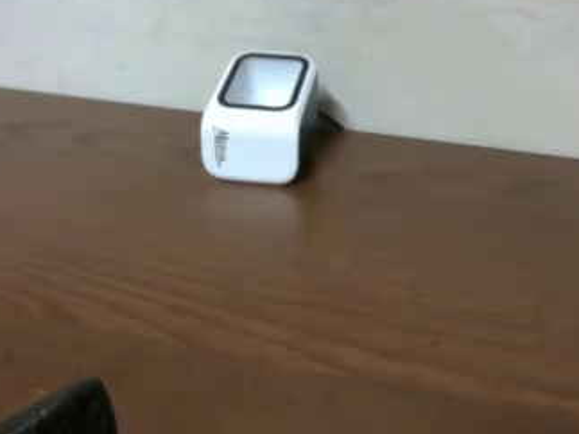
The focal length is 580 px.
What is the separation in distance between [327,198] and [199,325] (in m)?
0.179

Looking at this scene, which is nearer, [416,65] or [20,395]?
[20,395]

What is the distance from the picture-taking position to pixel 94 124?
668mm

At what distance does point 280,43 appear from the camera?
616mm

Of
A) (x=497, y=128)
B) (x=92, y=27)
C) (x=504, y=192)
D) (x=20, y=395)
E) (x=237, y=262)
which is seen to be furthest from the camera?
(x=92, y=27)

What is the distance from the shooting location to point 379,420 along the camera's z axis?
0.986 ft

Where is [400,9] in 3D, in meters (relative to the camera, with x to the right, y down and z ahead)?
(0.108, -0.201, 0.552)

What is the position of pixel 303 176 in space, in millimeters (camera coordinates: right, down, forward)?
(16, -38, 545)

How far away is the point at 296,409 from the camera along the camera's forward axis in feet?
1.025

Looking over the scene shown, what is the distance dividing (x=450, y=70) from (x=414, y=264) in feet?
0.789

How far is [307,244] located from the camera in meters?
0.447

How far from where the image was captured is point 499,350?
1.102 feet

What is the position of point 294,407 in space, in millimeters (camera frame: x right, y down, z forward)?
(4, 101, 314)

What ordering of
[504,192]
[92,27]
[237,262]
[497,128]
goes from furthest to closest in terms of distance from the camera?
[92,27] > [497,128] > [504,192] > [237,262]

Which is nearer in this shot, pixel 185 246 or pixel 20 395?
pixel 20 395

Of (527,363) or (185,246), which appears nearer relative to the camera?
(527,363)

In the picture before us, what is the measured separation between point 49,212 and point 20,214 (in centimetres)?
2.1

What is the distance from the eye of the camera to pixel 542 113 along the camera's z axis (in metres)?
0.545

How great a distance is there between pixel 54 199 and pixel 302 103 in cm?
22.2

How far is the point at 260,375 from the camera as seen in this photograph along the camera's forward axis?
33.5cm

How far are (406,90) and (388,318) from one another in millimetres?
300

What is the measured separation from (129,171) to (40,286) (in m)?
0.172

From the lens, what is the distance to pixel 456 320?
1.186 feet
